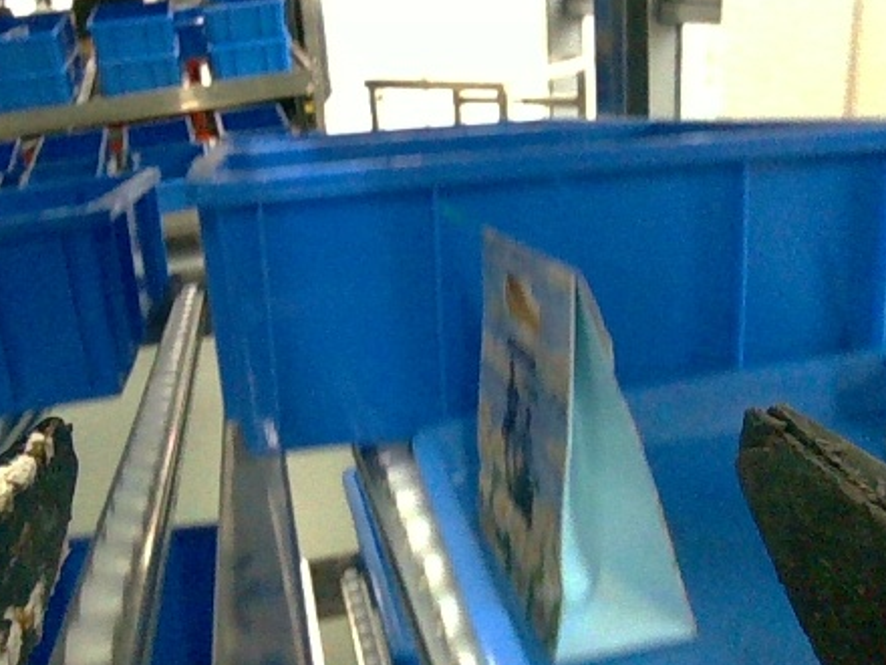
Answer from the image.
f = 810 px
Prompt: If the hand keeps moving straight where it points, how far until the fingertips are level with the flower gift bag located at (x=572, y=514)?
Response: It's 13.0cm.

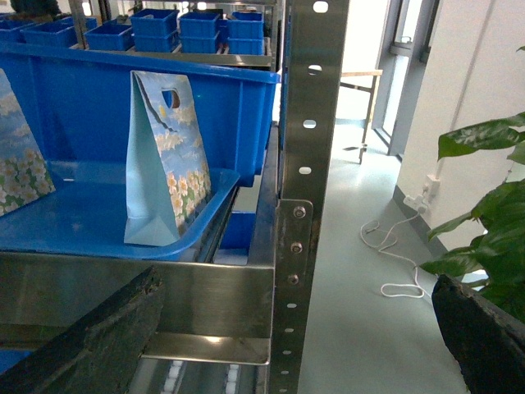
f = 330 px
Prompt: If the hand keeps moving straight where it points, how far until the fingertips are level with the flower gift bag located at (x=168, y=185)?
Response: It's 17.8cm.

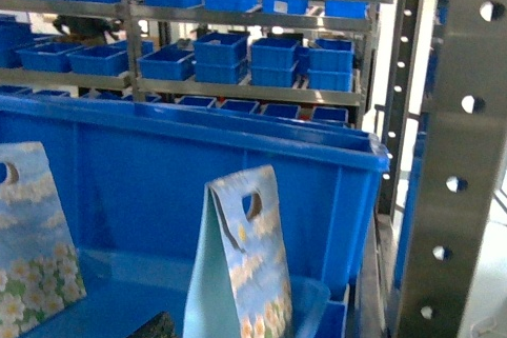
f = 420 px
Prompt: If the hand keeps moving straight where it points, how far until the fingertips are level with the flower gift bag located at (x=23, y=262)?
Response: It's 21.1cm.

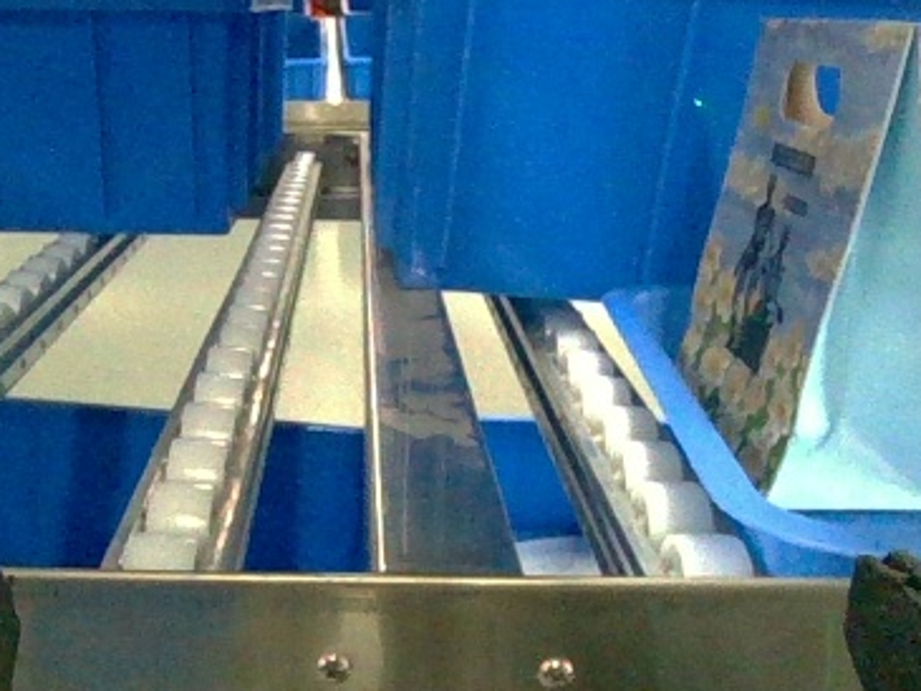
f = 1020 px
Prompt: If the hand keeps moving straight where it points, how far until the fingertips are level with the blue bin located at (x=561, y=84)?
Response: It's 39.3cm.

